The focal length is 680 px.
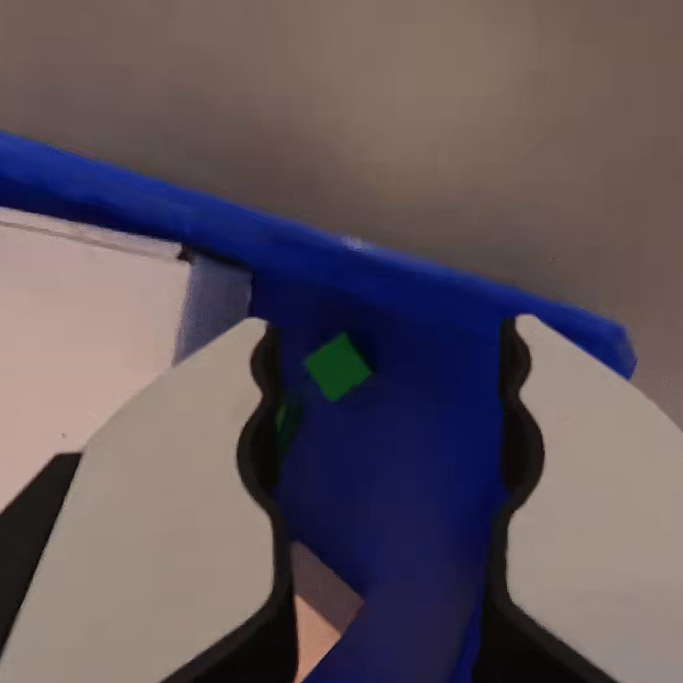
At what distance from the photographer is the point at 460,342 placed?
27.2cm

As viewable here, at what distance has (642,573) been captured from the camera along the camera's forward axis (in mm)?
71

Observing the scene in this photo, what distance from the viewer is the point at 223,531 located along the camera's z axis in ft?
0.263

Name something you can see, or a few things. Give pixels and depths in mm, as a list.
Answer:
- green cube (337, 366): 264 mm
- closed white mailer box (44, 400): 258 mm
- tan cube (326, 602): 257 mm

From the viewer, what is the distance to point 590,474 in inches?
3.34
